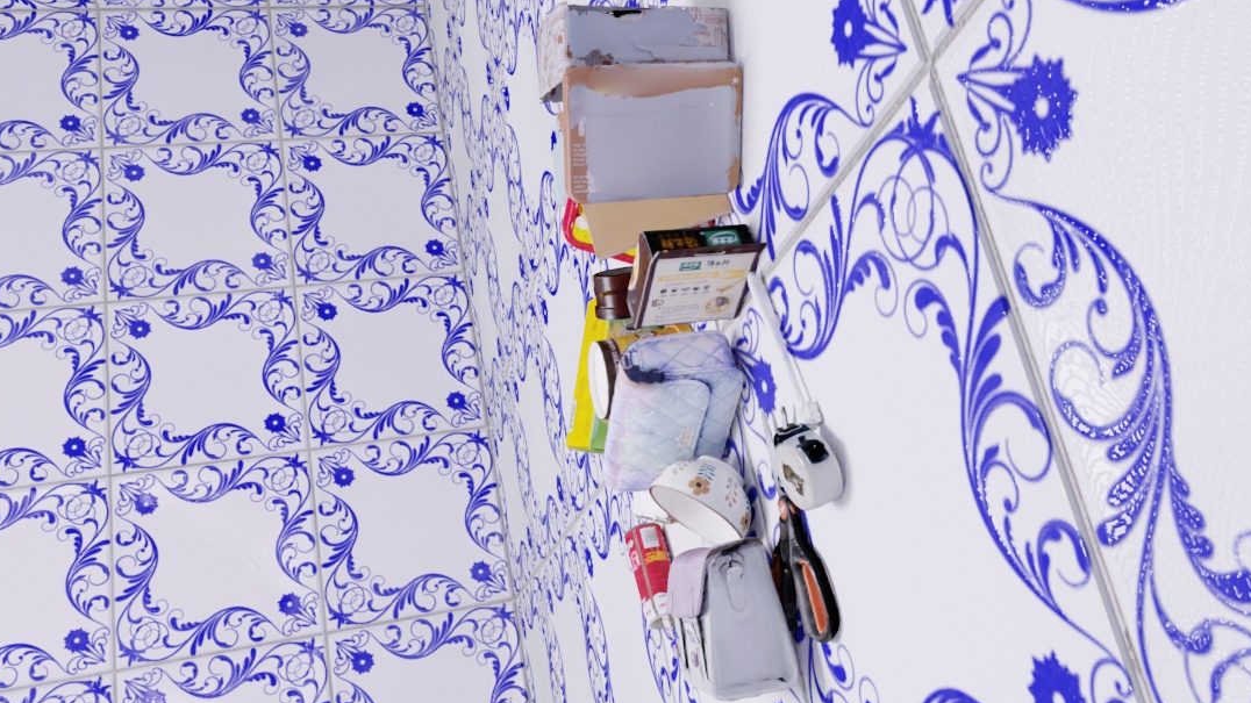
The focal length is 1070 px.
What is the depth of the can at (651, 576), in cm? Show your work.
Edges: (642, 524), (665, 628)
True size ≈ 14.2 cm
Size in pixels = √((665 − 642)² + (628 − 524)²) = 107 px
Distance from the camera = focal length × true size ÷ size in pixels = 1070 × 14.2 ÷ 107 = 142.0 cm
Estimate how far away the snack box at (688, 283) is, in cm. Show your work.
Edges: (635, 264), (758, 264)
True size ≈ 12.1 cm
Size in pixels = 758 − 635 = 123 px
Distance from the camera = focal length × true size ÷ size in pixels = 1070 × 12.1 ÷ 123 = 105.3 cm
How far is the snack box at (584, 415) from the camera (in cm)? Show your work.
Edges: (624, 320), (568, 448)
True size ≈ 18.2 cm
Size in pixels = √((624 − 568)² + (448 − 320)²) = 140 px
Distance from the camera = focal length × true size ÷ size in pixels = 1070 × 18.2 ÷ 140 = 139.1 cm
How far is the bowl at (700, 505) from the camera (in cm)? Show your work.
Edges: (653, 499), (749, 499)
True size ≈ 10.2 cm
Size in pixels = 749 − 653 = 96 px
Distance from the camera = focal length × true size ÷ size in pixels = 1070 × 10.2 ÷ 96 = 113.7 cm
